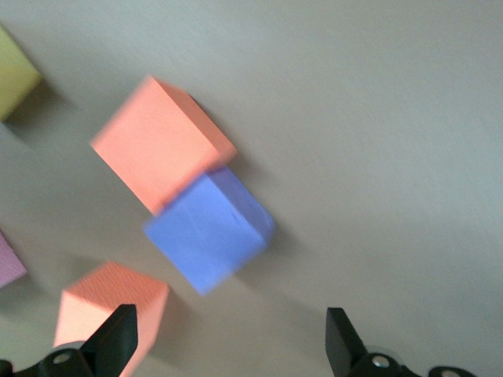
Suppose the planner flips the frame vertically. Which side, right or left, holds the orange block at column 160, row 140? left
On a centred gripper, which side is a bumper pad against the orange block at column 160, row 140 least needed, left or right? right
